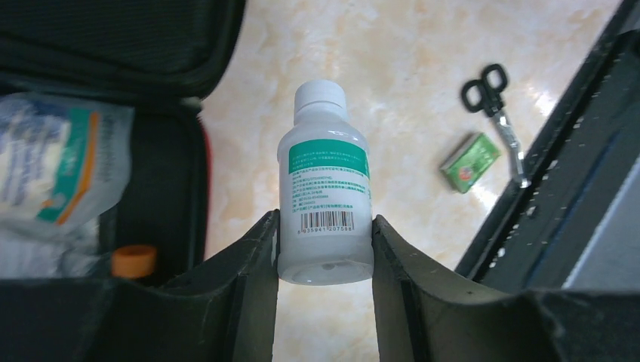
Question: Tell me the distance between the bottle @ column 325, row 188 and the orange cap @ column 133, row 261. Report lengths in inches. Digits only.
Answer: 7.1

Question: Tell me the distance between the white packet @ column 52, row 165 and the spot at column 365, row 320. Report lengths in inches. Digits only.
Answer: 11.9

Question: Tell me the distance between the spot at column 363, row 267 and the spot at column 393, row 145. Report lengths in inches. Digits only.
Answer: 8.7

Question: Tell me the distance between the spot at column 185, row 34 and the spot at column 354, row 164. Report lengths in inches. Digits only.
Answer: 5.3

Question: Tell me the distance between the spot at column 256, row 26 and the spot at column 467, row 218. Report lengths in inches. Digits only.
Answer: 11.6

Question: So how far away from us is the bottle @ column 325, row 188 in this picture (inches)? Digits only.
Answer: 5.2

